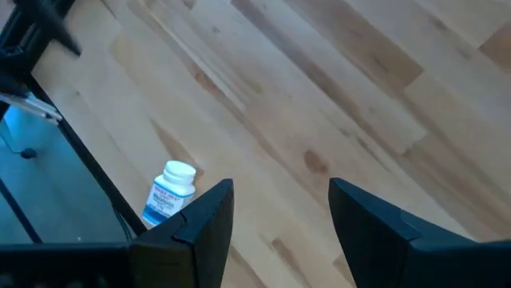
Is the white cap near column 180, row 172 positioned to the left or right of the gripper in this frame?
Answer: left
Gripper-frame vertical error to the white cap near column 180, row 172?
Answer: down 9.4 centimetres
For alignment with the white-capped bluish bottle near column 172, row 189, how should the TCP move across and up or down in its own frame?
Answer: left 12.1 centimetres, down 11.1 centimetres
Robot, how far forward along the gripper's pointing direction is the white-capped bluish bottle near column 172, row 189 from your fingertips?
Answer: 18.6 centimetres
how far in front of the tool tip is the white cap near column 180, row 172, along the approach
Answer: 19.9 centimetres
